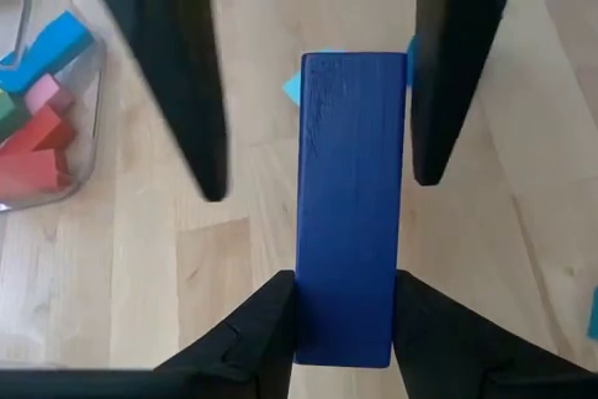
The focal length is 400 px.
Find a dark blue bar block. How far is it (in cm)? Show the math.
Location: (354, 82)
Edge pixels: (341, 364), (355, 53)
Size in pixels = sqrt((355 - 341)^2 + (364 - 53)^2) = 311 px
Physical size: about 7.2 cm
Distance from the camera = focal length * physical size / size in pixels = 400 * 7.2 / 311 = 9.3 cm
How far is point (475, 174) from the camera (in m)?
0.20
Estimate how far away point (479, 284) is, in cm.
18.8
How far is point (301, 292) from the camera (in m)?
0.10
